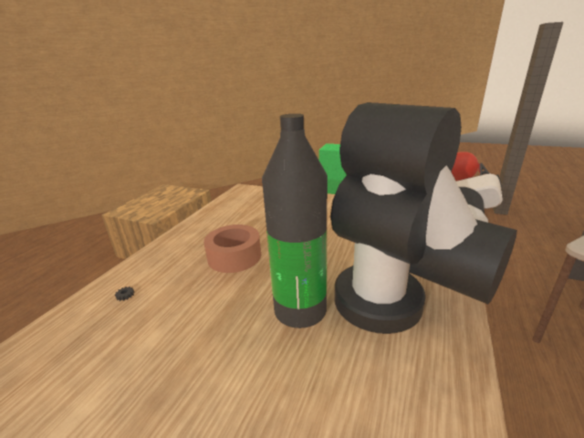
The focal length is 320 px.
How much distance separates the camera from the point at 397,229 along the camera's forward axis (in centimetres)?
39.8

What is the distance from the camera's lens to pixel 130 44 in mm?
2363

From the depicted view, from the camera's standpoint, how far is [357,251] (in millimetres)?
482

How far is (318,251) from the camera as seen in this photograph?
0.446m

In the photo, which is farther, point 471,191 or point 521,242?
point 521,242

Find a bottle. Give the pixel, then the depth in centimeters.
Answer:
(297, 226), 41.5 centimeters

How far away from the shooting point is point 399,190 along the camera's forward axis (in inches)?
16.15

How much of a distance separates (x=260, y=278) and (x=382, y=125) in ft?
1.179

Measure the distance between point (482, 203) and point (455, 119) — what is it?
0.207 m

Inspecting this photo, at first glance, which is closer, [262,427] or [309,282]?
[262,427]

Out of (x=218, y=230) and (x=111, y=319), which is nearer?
(x=111, y=319)

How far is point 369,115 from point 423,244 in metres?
0.189

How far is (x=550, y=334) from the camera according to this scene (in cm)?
137.4

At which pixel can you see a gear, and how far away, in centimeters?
[124, 293], 58.9 centimeters

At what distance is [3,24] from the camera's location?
2.020 meters

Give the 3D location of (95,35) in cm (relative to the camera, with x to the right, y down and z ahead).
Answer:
(-138.1, -129.1, 225.1)

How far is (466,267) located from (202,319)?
1.318 feet

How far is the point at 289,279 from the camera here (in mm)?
456

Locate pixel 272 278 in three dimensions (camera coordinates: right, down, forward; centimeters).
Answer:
(-3.0, 9.1, 48.6)
